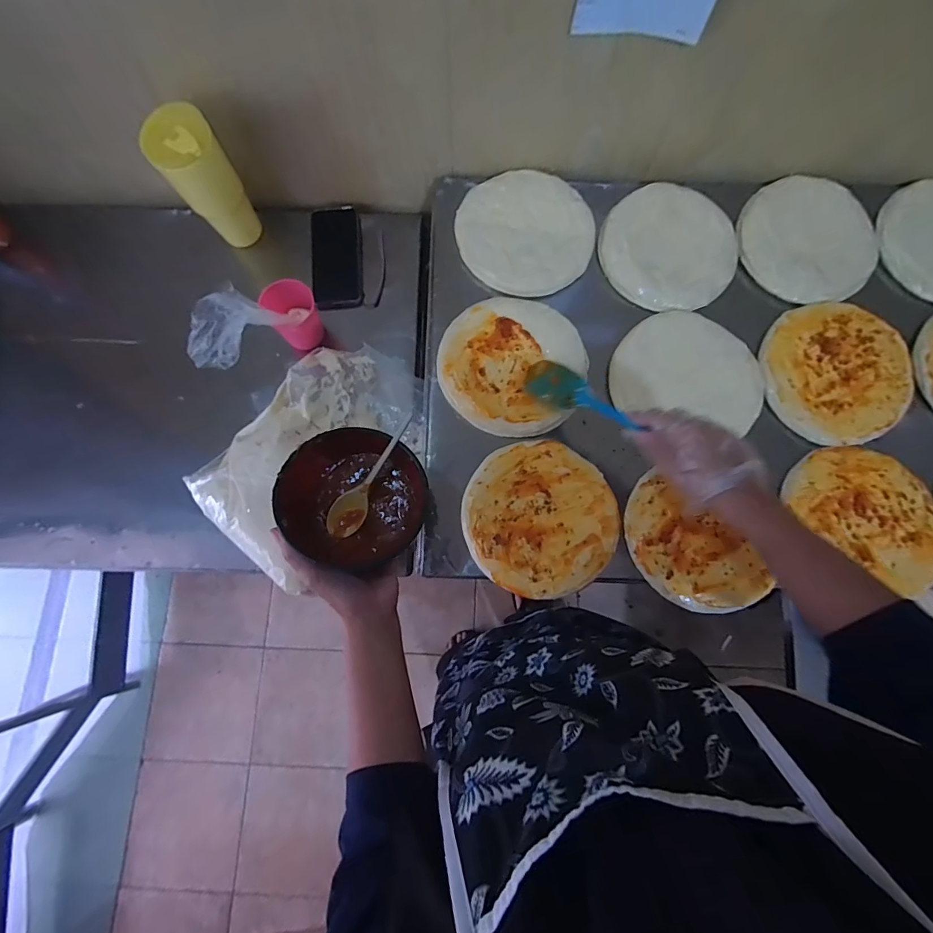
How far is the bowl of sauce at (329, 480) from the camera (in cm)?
45.1
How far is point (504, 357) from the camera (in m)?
0.59
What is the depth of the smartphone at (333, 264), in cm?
74.0
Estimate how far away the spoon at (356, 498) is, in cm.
46.4
